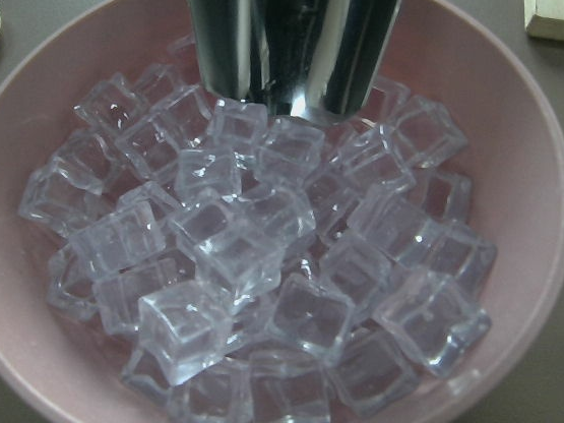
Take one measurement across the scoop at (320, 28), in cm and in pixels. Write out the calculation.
Physical size ~ 5.3 cm
Opposite edges: (193, 28), (391, 28)
Size in the image = 391 - 193 = 198 px
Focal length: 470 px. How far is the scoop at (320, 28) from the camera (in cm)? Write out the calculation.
Depth = focal length * physical size / size in the image = 470 * 5.3 / 198 = 12.6 cm
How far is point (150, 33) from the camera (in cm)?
23.9
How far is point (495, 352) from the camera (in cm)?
13.1
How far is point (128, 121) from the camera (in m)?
0.241
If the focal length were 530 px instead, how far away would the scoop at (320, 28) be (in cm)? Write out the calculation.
Depth = focal length * physical size / size in the image = 530 * 5.3 / 198 = 14.2 cm
